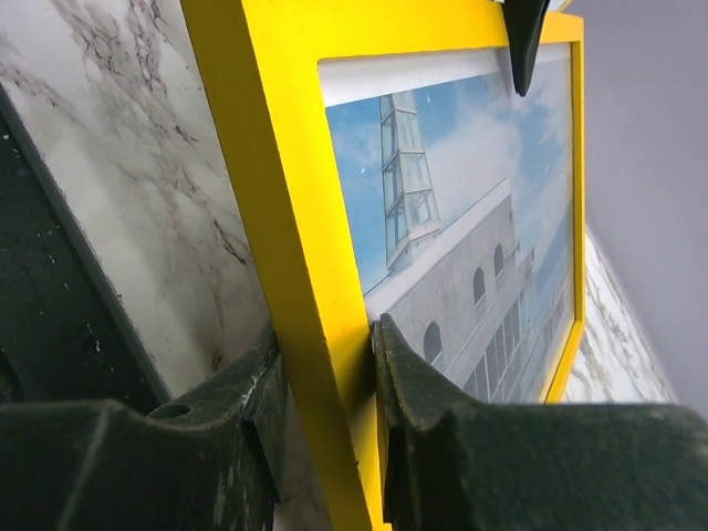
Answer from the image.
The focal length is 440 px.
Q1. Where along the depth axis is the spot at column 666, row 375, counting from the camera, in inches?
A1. 29.8

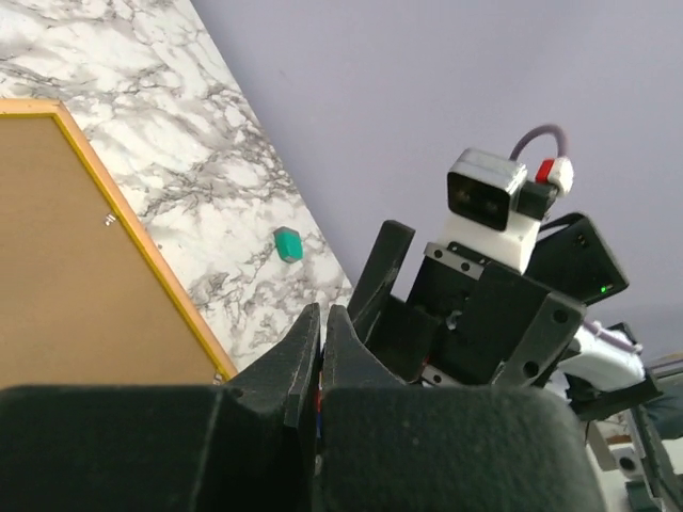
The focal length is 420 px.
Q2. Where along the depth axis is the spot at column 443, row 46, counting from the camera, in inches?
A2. 26.5

